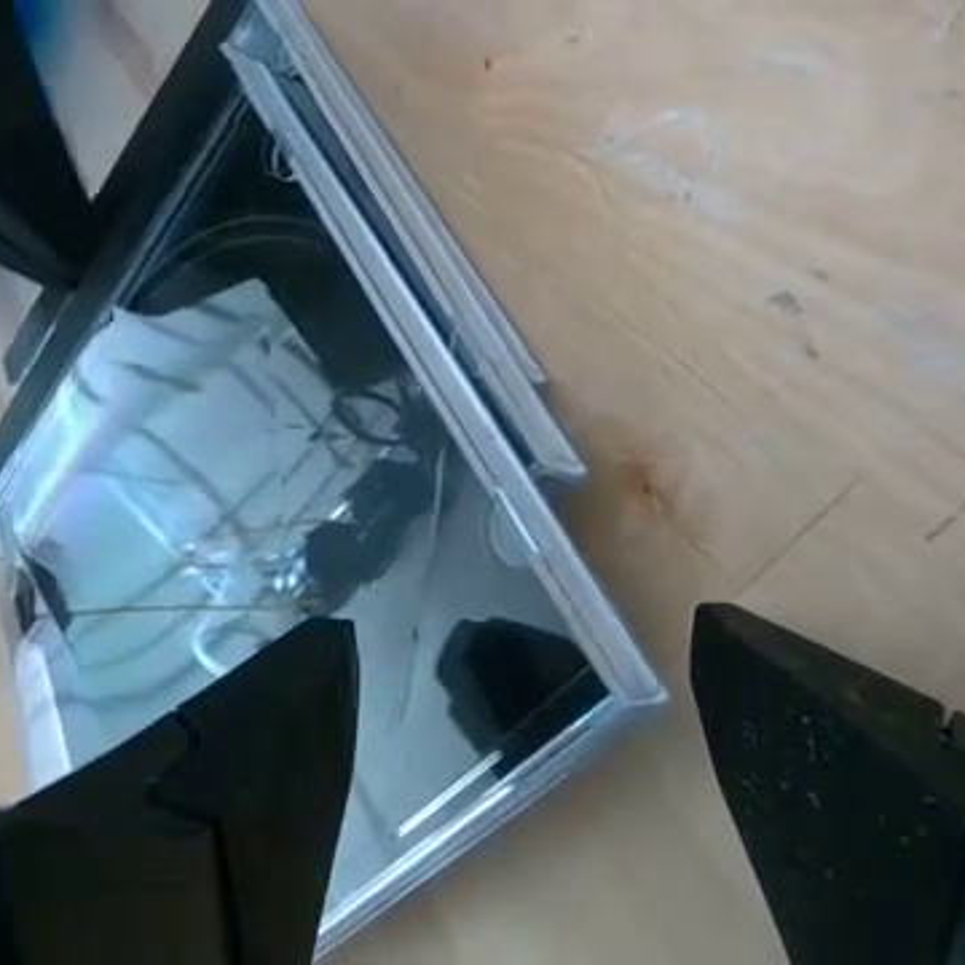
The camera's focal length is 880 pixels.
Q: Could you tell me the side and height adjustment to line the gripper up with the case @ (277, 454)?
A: Aiming the tool tip at the case without moving forward requires 43 millimetres left and 4 millimetres up.
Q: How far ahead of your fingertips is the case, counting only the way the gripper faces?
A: Looking down the gripper's axis, the fingertips are behind the case by 59 millimetres.
